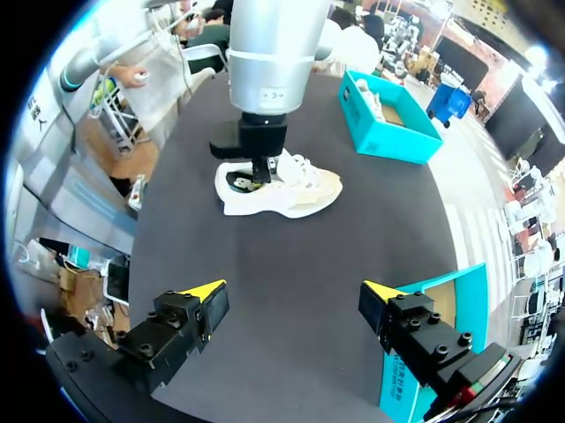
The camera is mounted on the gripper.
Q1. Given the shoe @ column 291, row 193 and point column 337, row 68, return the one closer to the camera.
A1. the shoe @ column 291, row 193

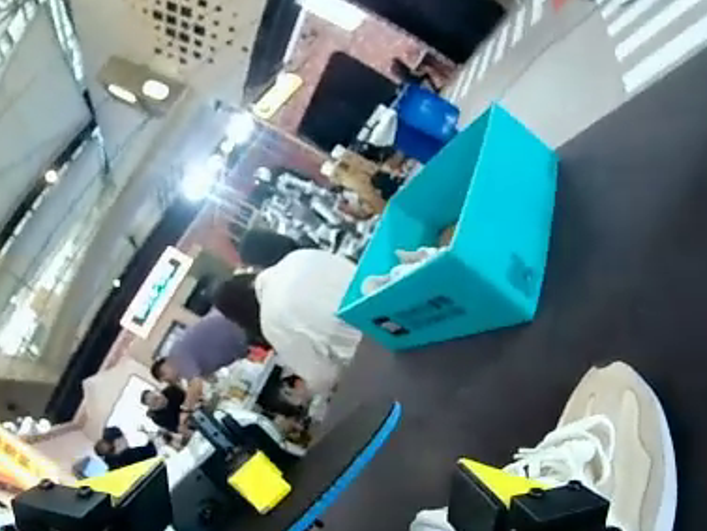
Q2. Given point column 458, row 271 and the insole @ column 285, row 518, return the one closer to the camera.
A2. the insole @ column 285, row 518

